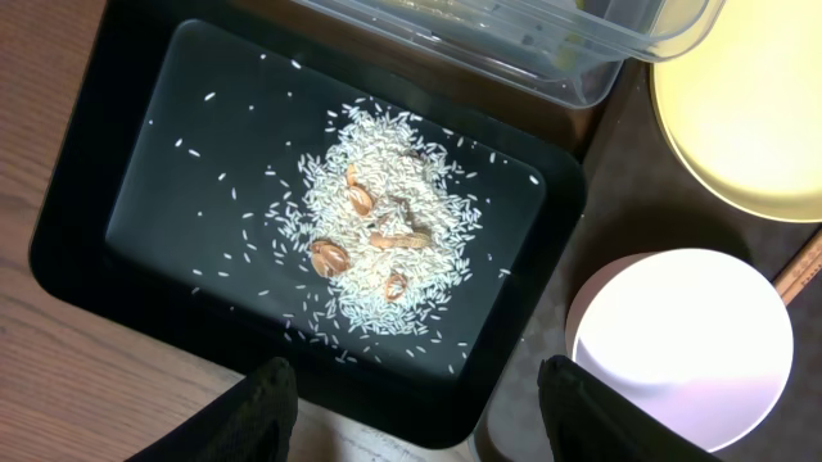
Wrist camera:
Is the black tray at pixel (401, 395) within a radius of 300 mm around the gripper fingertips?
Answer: Yes
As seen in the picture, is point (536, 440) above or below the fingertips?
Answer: Below
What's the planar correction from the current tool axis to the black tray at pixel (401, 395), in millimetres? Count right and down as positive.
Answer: [-8, +147]
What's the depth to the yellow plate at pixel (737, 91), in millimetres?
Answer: 252
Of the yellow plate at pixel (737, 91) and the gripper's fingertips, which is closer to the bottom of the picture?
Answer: The gripper's fingertips
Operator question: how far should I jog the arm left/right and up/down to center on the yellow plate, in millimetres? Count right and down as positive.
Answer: [+198, -38]
